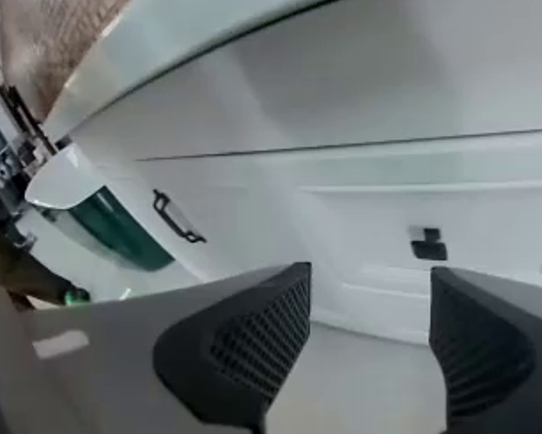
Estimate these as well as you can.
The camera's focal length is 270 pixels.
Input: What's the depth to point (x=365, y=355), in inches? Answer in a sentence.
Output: From where the picture was taken, point (x=365, y=355) is about 28.2 in away.
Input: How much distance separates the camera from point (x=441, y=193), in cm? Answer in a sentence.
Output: Point (x=441, y=193) sits 17.8 cm from the camera.
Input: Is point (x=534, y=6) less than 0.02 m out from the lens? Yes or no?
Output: No.
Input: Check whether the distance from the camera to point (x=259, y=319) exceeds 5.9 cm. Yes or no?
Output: Yes.
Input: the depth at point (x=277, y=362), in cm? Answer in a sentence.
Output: The estimated depth of point (x=277, y=362) from the camera is 9.1 cm.
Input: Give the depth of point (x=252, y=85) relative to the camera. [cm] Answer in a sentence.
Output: In this image, the depth of point (x=252, y=85) is roughly 18.9 cm.
